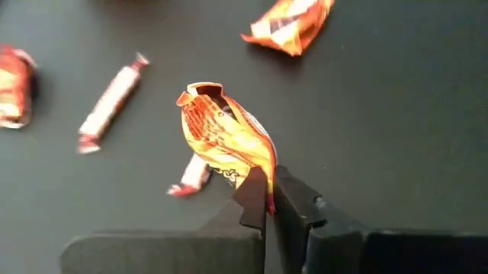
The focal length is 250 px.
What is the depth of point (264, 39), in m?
0.193
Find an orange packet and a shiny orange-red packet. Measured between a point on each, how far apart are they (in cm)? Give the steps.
Orange packet: at (227, 138), depth ≈ 11.3 cm
Shiny orange-red packet: at (285, 30), depth ≈ 18.8 cm
Gap in the image plane ≈ 9.2 cm
Depth gap = 18.8 - 11.3 = 7.5 cm
Distance = √(gap in the image plane² + depth gap²) = √(9.2² + 7.5²) = 11.9 cm
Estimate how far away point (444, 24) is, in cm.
19.3
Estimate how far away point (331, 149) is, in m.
0.163
